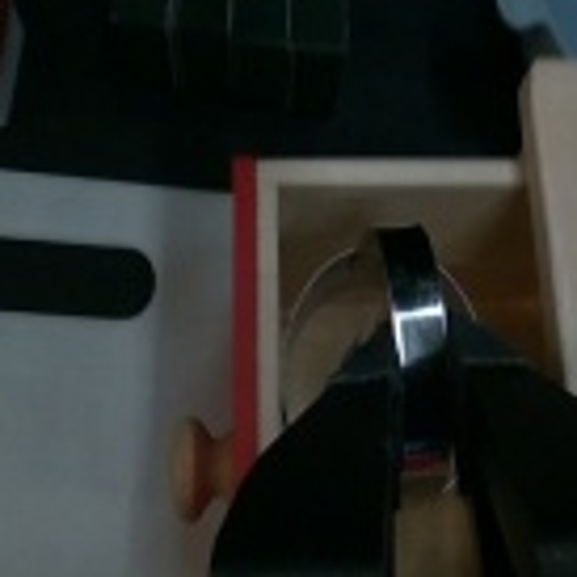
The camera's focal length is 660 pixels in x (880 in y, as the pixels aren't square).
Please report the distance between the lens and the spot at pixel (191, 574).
approximately 0.282 m
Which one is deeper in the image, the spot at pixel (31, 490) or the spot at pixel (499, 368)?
the spot at pixel (31, 490)
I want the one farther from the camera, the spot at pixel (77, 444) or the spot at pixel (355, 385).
the spot at pixel (77, 444)
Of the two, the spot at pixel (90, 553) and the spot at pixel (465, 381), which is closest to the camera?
the spot at pixel (465, 381)
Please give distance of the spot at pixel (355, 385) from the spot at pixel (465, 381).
approximately 0.018 m
